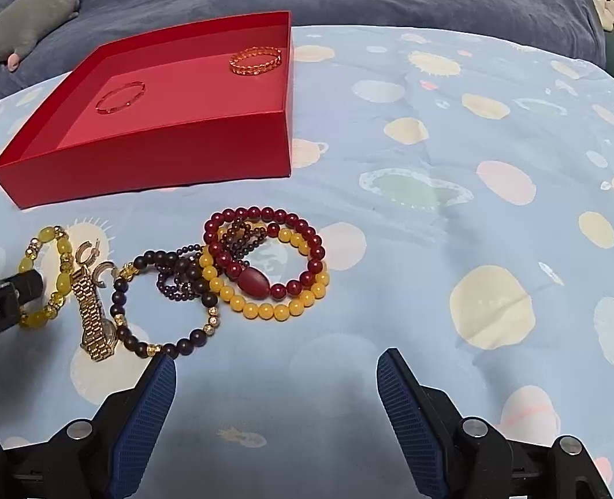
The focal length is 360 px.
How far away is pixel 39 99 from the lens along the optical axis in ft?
1.28

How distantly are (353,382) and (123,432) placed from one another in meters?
0.11

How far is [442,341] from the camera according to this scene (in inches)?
6.28

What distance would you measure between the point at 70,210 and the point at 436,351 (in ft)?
0.87

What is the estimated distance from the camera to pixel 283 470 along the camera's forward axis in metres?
0.13

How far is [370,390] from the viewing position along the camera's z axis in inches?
5.87

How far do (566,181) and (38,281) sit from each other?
0.39 meters

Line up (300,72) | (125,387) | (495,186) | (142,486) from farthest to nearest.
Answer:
(300,72) → (495,186) → (125,387) → (142,486)

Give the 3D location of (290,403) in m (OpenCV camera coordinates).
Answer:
(-0.006, 0.067, 0.147)

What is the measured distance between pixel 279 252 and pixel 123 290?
0.09m

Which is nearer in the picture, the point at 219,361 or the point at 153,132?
the point at 219,361

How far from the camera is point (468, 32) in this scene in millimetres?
751

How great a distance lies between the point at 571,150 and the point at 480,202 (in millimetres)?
152

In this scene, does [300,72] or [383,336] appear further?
[300,72]

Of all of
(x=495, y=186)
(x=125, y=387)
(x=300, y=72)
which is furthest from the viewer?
(x=300, y=72)

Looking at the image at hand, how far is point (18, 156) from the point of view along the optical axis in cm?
23.1

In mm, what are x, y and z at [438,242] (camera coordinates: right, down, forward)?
(75, -5, 195)

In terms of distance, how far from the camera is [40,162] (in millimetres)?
201

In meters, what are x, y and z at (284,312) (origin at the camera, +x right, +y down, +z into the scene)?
(-0.011, 0.030, 0.171)

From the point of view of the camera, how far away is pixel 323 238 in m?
0.20

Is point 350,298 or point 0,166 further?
point 0,166

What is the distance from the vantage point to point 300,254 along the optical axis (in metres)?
0.20

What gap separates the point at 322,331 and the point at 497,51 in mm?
462
